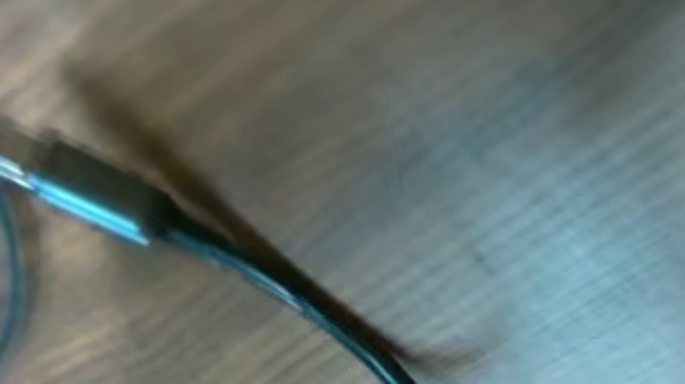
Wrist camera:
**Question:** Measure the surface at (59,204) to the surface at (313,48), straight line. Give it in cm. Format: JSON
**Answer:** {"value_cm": 5.9}

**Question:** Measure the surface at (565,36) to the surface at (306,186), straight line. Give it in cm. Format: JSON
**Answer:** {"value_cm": 5.4}

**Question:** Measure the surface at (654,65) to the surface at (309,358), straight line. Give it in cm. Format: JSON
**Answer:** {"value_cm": 9.1}

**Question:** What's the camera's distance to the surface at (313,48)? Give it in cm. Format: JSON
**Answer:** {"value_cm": 12.3}

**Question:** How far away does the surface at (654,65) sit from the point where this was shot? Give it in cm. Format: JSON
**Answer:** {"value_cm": 11.8}

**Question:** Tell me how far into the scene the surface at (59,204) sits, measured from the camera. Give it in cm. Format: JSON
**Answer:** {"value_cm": 14.2}

